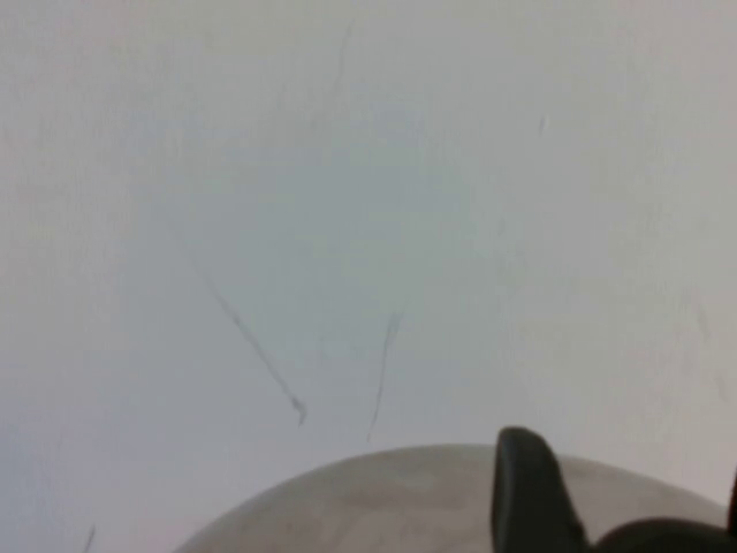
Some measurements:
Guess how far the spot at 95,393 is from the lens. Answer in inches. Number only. 14.4
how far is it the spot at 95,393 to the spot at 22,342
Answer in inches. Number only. 1.8
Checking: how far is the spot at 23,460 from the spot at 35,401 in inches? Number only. 1.4
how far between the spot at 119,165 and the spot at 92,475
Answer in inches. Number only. 6.4
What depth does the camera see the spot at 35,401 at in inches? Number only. 14.5
